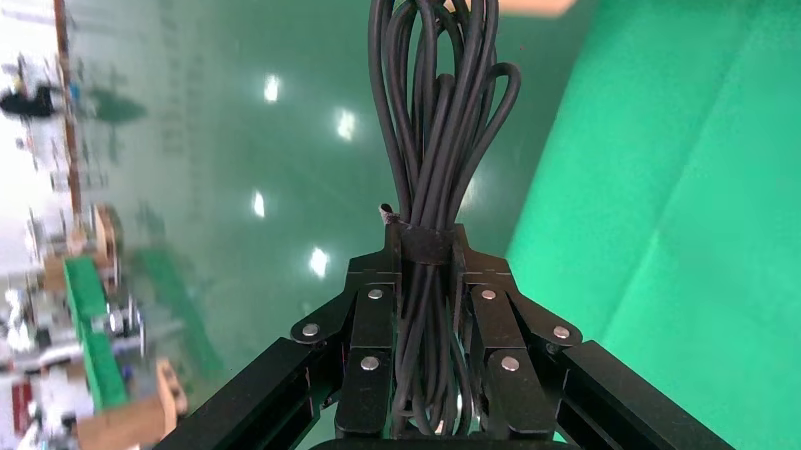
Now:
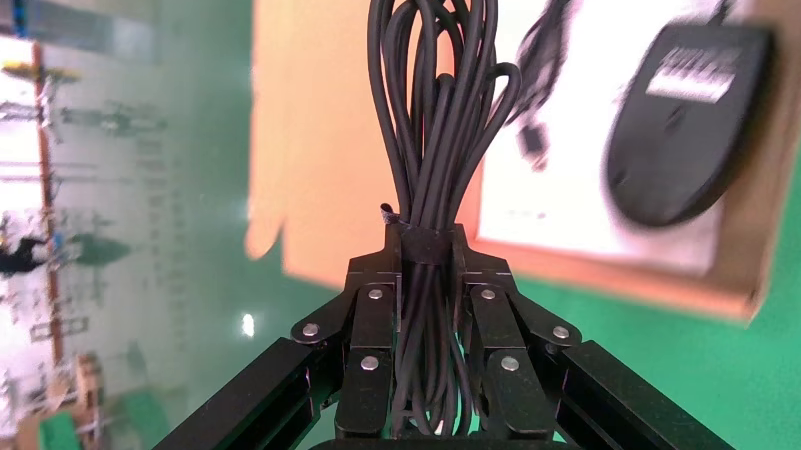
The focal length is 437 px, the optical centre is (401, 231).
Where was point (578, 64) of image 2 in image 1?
out of view
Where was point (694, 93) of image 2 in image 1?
out of view
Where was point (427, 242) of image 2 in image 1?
moved
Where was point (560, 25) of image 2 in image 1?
out of view
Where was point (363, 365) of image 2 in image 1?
on the gripper
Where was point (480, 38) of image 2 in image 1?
moved
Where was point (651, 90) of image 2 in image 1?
out of view
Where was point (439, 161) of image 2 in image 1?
moved
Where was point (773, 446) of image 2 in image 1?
out of view
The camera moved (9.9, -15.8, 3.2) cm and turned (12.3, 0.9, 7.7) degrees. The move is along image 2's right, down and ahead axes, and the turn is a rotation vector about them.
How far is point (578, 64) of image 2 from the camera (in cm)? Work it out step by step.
Match in image 1: out of view, so can't triangulate
Depth ≈ 25.1 cm
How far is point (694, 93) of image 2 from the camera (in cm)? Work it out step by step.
Match in image 1: out of view, so can't triangulate
Depth ≈ 20.2 cm
